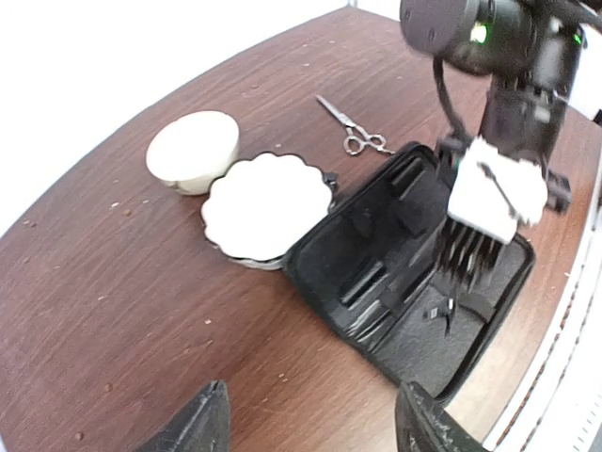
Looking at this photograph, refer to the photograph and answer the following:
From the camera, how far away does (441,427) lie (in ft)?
0.208

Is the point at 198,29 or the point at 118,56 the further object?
the point at 198,29

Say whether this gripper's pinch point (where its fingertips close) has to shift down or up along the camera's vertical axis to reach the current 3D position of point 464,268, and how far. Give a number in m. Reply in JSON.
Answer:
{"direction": "up", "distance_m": 0.037}

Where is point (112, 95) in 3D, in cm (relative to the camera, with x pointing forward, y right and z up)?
(46.2, -35.8, 25.4)

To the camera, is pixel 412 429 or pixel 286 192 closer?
pixel 412 429

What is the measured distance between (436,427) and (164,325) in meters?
0.312

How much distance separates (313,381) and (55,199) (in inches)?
19.87

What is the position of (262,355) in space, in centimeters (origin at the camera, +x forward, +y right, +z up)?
(29.0, -4.4, -11.6)

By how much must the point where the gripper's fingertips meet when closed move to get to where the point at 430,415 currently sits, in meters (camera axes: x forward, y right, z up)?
(-0.024, 0.030, 0.006)

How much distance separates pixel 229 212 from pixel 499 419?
0.351 metres

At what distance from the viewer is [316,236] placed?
28.5cm

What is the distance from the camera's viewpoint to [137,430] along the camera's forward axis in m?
0.251

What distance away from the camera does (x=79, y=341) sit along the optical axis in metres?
0.299

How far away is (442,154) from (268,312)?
0.714 feet

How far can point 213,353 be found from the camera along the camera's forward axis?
29.2 centimetres

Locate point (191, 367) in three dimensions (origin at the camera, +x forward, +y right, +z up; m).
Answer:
(0.285, -0.118, -0.133)

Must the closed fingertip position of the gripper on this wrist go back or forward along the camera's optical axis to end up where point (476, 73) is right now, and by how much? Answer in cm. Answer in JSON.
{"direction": "forward", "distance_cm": 4.4}

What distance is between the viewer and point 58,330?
0.307 m

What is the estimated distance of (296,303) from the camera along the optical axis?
1.029 ft

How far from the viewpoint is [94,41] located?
374mm

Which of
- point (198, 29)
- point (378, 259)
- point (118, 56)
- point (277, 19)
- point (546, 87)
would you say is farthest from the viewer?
point (277, 19)

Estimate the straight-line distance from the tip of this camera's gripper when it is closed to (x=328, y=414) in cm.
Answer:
19.9

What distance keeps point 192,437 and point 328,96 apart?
501 millimetres

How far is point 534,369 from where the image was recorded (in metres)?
0.255

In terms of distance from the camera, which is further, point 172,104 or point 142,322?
point 172,104

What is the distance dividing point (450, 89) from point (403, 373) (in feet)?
1.535

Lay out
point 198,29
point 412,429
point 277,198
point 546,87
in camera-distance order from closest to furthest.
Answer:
point 412,429 < point 546,87 < point 277,198 < point 198,29
